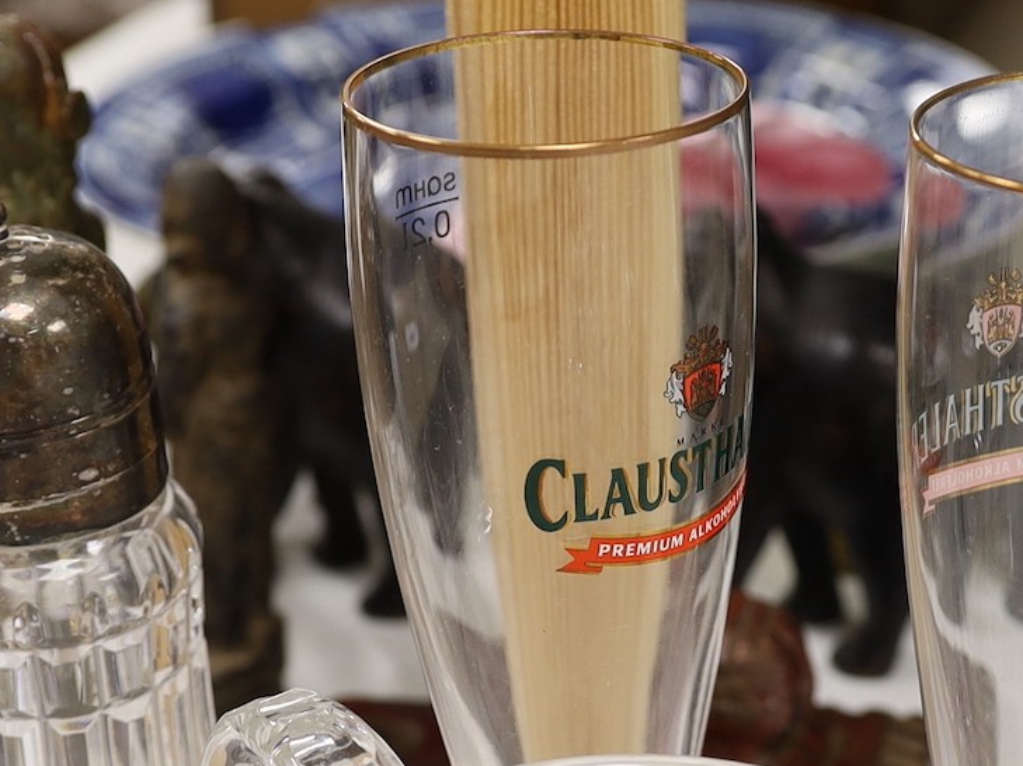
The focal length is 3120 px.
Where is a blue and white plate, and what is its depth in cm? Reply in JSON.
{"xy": [306, 68], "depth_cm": 87.1}
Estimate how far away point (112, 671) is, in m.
0.53
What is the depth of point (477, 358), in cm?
45.3
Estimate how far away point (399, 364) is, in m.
0.46
